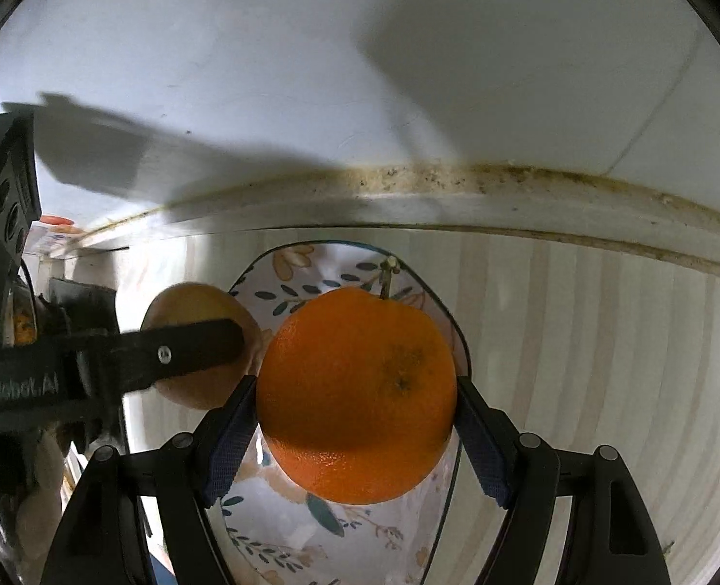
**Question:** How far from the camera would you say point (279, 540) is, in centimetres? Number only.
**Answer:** 17.3

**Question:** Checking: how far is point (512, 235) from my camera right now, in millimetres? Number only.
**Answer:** 143

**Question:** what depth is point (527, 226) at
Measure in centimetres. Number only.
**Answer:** 13.3

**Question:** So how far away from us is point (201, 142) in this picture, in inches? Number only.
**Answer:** 4.0

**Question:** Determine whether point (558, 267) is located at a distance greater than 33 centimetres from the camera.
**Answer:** nope

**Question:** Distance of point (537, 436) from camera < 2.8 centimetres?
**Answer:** nope

